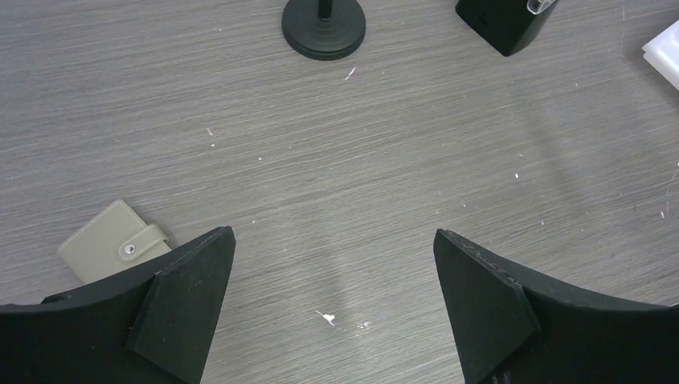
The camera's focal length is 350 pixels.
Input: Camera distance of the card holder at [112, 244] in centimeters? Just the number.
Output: 33.5
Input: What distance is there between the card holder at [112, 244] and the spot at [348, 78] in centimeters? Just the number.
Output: 32.0
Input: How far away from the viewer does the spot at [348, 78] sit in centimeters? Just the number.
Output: 43.6
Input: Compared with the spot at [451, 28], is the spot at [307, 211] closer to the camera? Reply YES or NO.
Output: YES
